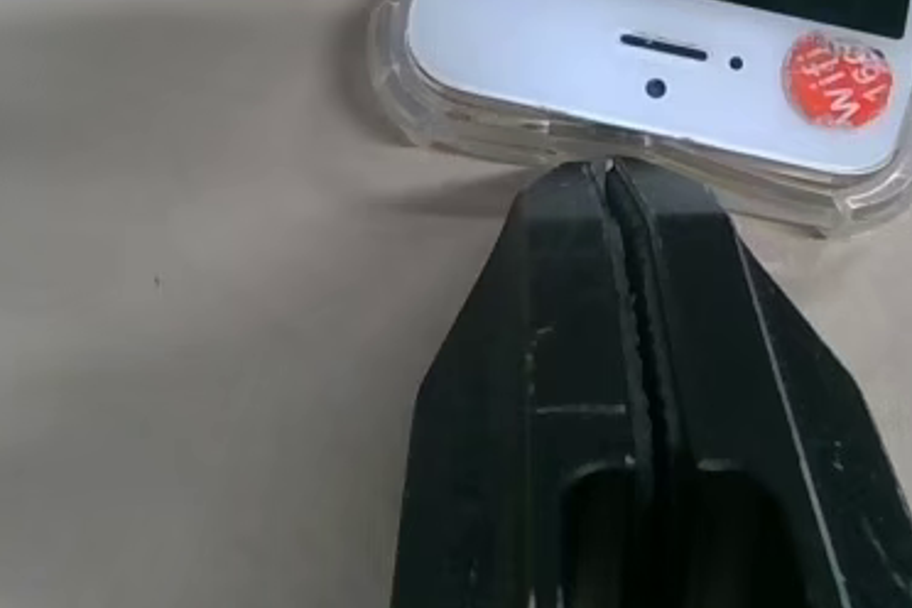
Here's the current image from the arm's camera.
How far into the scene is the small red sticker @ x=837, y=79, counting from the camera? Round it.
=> 10 cm
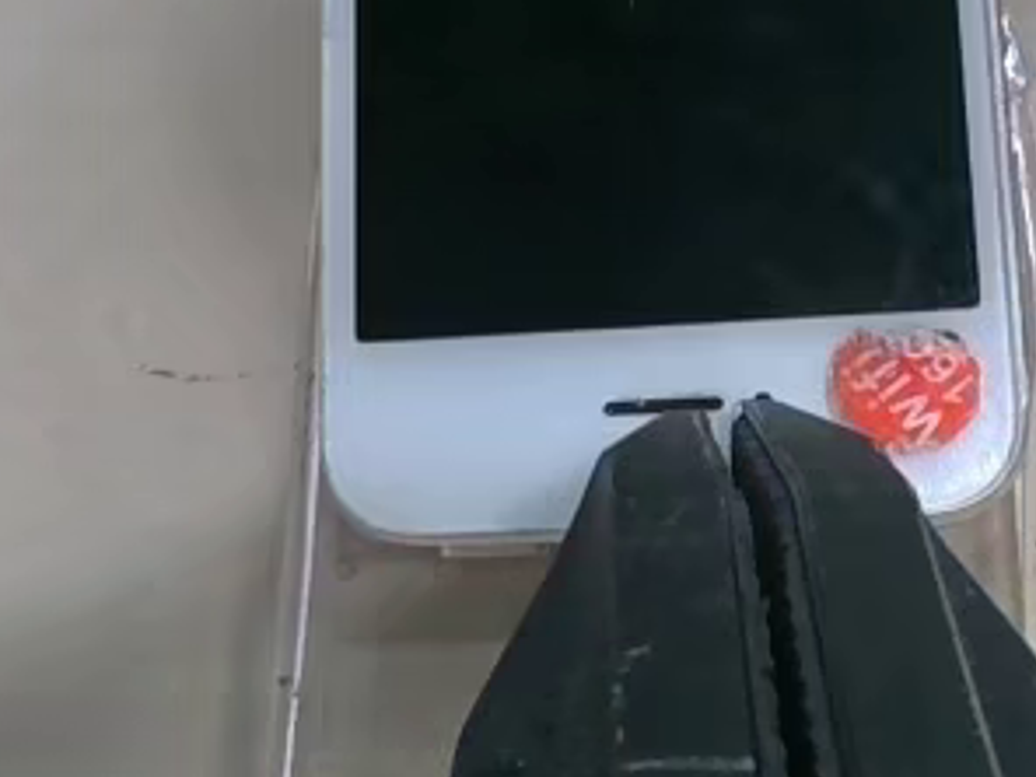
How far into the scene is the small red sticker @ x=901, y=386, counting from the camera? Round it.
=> 10 cm
